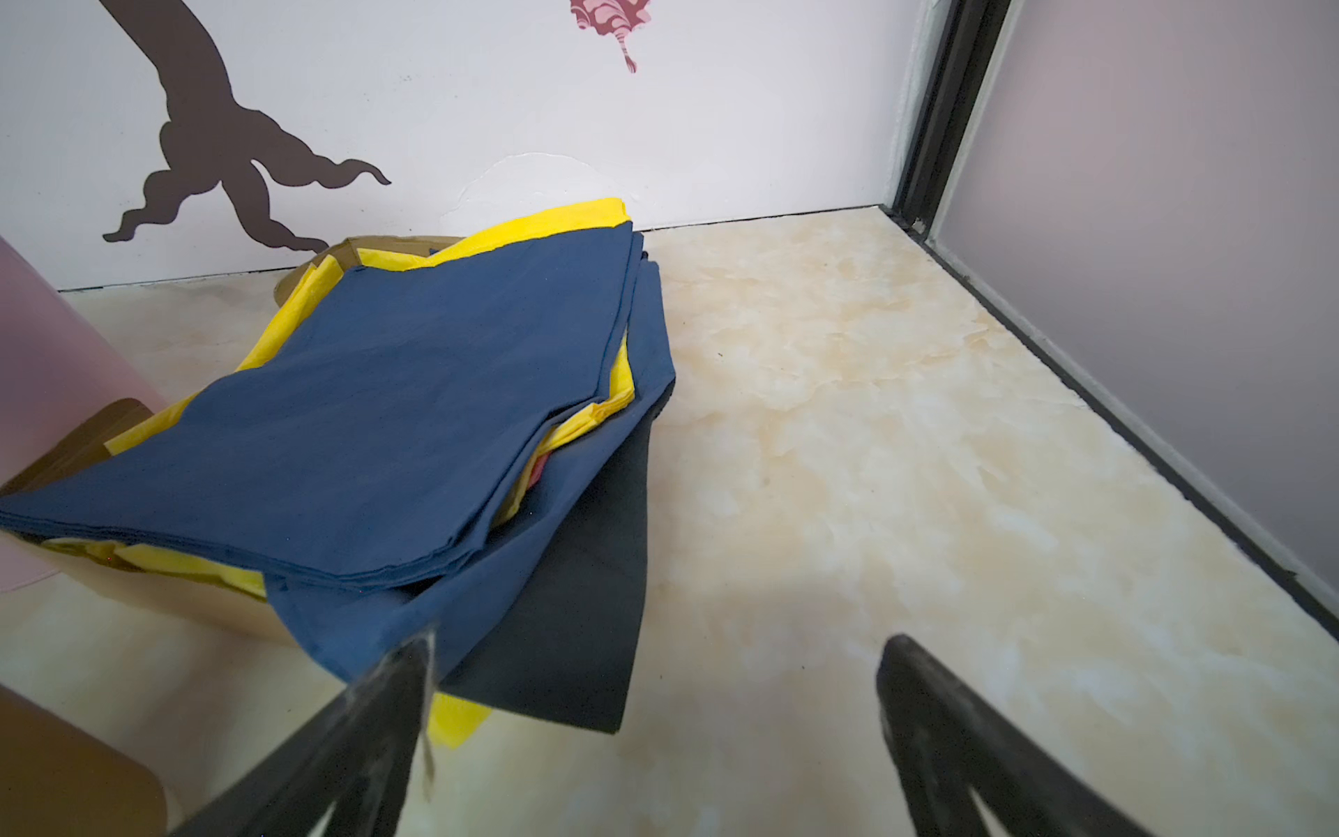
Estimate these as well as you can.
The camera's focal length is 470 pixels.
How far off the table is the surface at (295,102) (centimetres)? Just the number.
10.4
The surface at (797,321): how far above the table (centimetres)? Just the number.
0.0
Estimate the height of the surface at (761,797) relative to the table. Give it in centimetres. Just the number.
0.0
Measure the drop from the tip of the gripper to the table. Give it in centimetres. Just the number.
8.4
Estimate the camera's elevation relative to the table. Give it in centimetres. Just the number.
18.6
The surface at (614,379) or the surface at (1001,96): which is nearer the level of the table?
surface at (614,379)
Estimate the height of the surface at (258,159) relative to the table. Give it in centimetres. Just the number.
6.8
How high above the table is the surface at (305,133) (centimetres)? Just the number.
8.3
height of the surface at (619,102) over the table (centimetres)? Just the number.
8.2
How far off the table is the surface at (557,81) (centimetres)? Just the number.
10.0
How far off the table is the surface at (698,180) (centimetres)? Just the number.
1.5
